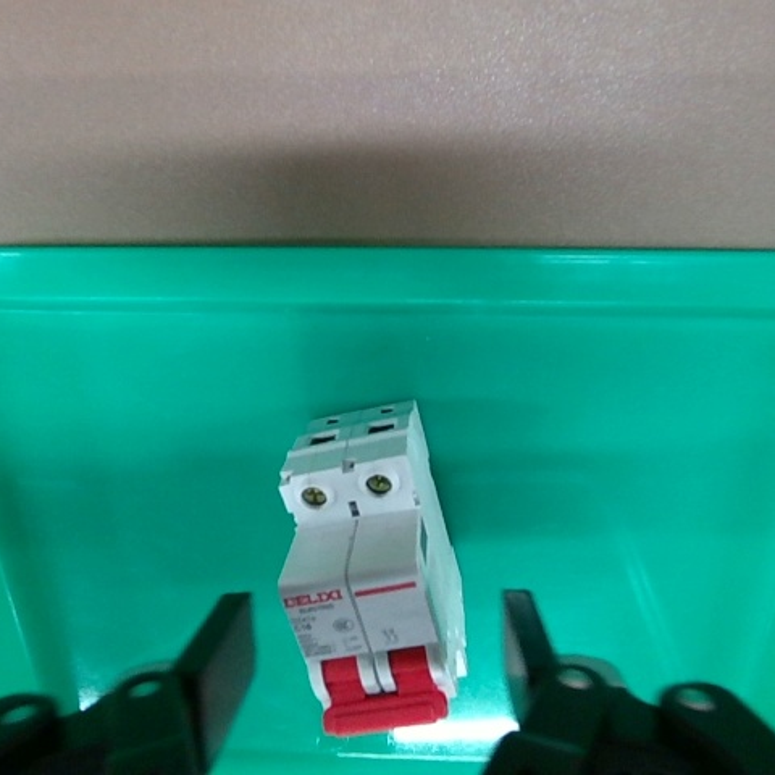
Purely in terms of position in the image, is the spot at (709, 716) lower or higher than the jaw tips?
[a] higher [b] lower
[b] lower
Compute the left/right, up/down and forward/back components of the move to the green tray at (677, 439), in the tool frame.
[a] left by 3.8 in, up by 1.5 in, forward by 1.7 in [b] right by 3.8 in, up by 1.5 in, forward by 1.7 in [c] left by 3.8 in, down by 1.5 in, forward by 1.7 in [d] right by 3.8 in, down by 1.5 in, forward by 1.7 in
[b] right by 3.8 in, up by 1.5 in, forward by 1.7 in
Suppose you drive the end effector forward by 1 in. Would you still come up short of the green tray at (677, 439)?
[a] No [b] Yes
[b] Yes
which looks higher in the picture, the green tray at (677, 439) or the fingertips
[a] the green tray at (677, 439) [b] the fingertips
[a] the green tray at (677, 439)
